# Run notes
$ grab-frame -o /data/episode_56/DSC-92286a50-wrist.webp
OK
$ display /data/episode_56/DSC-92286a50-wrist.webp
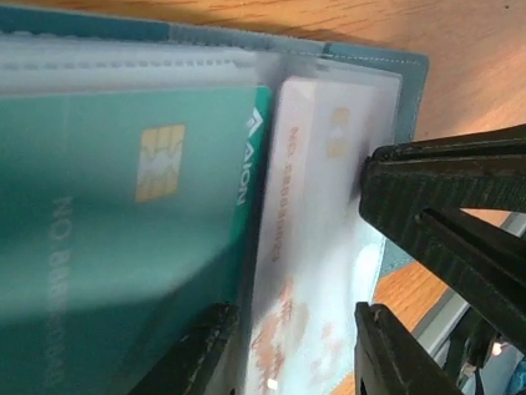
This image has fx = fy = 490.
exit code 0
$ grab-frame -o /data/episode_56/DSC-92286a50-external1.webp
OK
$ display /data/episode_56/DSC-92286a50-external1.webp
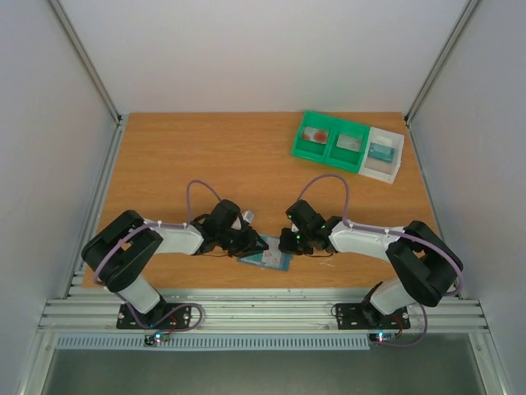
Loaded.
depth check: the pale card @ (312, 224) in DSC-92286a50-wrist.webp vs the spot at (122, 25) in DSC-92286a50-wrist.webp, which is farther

Of the pale card @ (312, 224) in DSC-92286a50-wrist.webp and the spot at (122, 25) in DSC-92286a50-wrist.webp, the one with the larger depth is the pale card @ (312, 224) in DSC-92286a50-wrist.webp.

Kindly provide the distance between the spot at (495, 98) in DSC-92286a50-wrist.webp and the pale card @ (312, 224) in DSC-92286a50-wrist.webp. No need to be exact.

The distance of the spot at (495, 98) in DSC-92286a50-wrist.webp from the pale card @ (312, 224) in DSC-92286a50-wrist.webp is about 6 inches.

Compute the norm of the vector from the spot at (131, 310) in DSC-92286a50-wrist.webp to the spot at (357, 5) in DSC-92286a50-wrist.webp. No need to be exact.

A string stretched from the spot at (131, 310) in DSC-92286a50-wrist.webp to the spot at (357, 5) in DSC-92286a50-wrist.webp would measure 3 inches.

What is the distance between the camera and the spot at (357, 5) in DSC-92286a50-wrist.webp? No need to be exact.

The distance from the camera to the spot at (357, 5) in DSC-92286a50-wrist.webp comes out to 4 inches.

